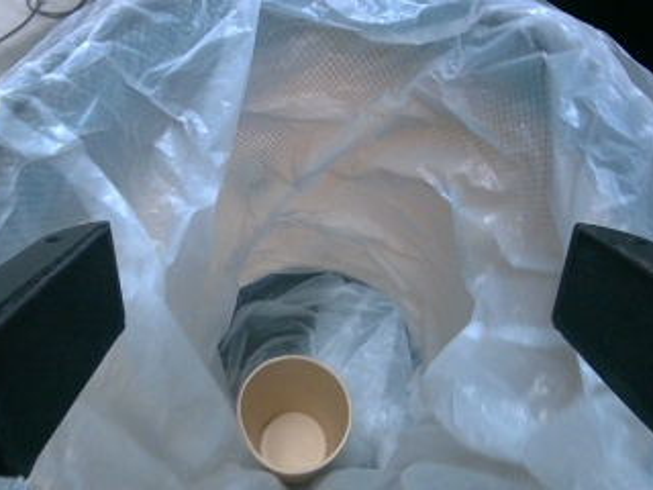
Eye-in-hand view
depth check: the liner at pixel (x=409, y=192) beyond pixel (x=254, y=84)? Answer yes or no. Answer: yes
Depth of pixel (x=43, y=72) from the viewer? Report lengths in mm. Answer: 155
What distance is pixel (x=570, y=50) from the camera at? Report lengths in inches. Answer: 6.6
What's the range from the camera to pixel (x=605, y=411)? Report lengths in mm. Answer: 154
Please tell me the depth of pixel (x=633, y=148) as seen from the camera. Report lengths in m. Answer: 0.151
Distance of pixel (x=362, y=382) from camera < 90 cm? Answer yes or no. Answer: yes
